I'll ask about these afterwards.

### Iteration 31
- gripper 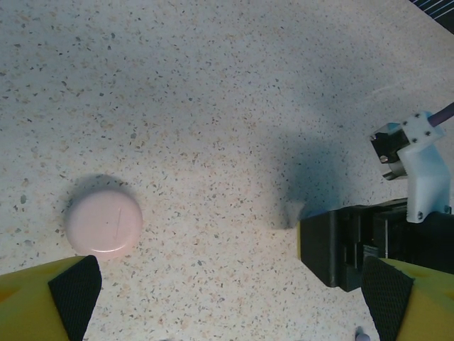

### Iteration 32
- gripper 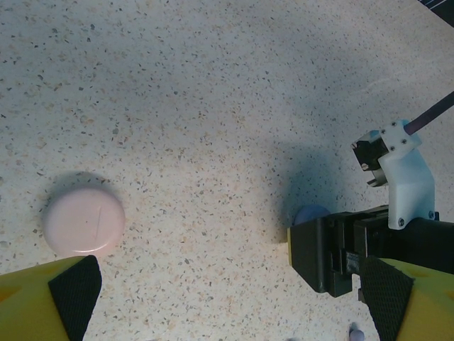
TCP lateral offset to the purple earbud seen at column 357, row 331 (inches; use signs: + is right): 6
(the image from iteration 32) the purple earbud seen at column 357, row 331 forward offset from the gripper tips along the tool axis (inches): 5
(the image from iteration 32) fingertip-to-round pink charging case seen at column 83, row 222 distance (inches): 5
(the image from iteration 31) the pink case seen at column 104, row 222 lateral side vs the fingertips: left
